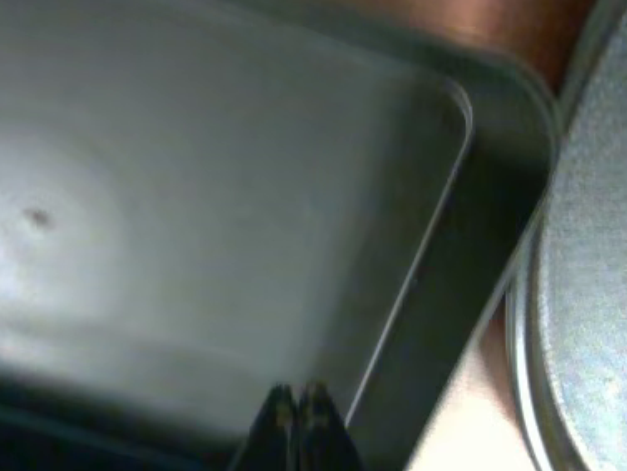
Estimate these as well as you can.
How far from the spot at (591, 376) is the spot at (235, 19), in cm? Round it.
The distance is about 17 centimetres.
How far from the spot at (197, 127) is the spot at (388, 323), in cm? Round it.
The distance is about 9 centimetres.
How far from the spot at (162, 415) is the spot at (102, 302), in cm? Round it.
The distance is about 5 centimetres.
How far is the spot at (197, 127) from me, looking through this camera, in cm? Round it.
About 17 centimetres from the camera.
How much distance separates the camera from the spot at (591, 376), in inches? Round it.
The camera is 8 inches from the spot at (591, 376).
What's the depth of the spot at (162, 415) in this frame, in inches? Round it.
The camera is 8 inches from the spot at (162, 415).
